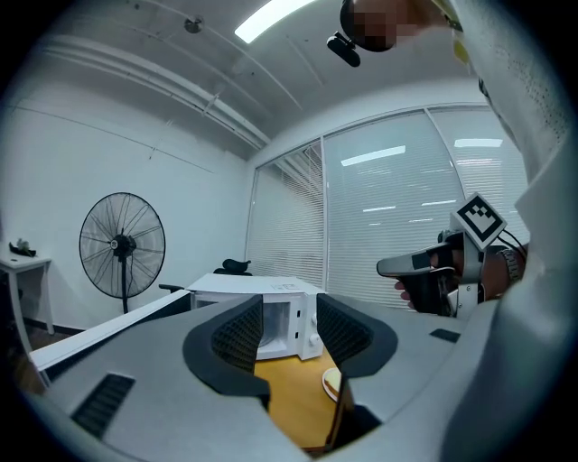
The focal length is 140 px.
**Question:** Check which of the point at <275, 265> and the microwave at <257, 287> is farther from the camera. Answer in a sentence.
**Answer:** Seen from the camera, of the point at <275, 265> and the microwave at <257, 287> the further one is the point at <275, 265>.

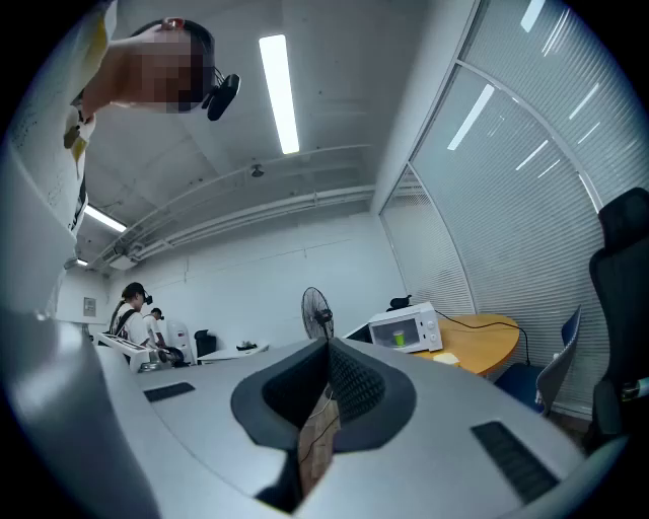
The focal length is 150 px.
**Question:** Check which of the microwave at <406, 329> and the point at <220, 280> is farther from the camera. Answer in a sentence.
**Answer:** Seen from the camera, of the microwave at <406, 329> and the point at <220, 280> the further one is the point at <220, 280>.

